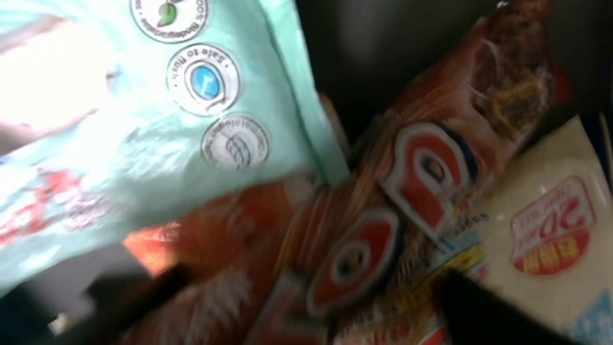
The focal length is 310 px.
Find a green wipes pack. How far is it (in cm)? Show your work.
Pixel: (205, 124)
Endpoints: (28, 144), (337, 144)
Span in the image = 337 - 28 = 309 px
Actual span ≈ 6.8 cm
Depth = focal length · actual span / span in the image = 310 · 6.8 / 309 = 6.8 cm
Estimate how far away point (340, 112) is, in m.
0.115
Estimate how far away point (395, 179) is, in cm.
7.7
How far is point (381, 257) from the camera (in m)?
0.079
